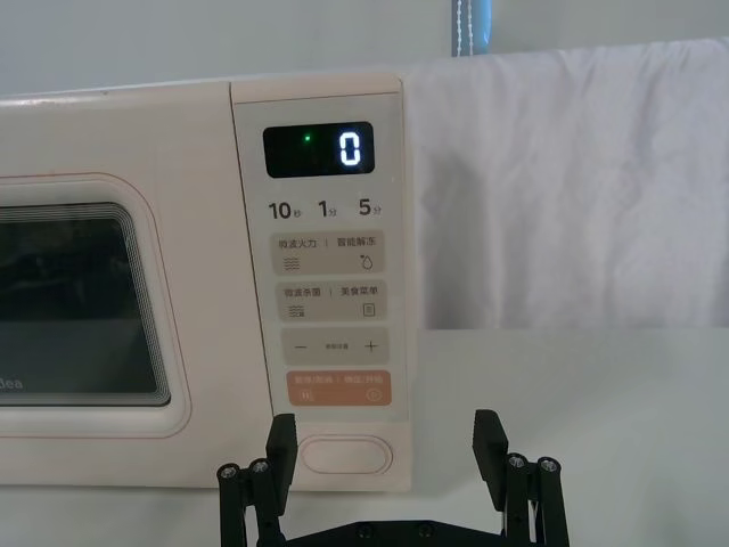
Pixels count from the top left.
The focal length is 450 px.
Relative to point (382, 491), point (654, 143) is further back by 8.7 in.
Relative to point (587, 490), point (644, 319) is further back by 11.6 in.
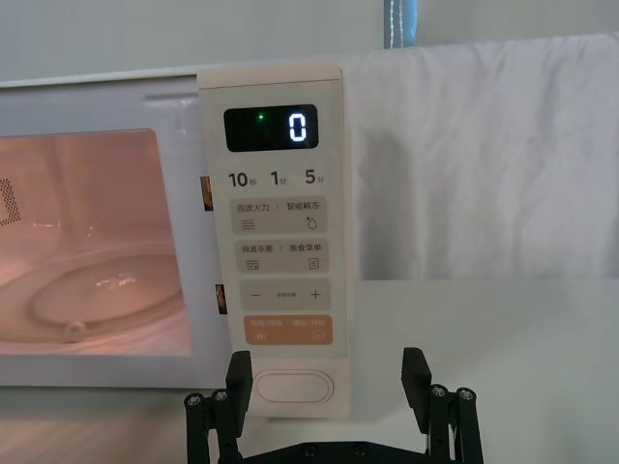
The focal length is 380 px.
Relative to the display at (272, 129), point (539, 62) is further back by 11.1 in.
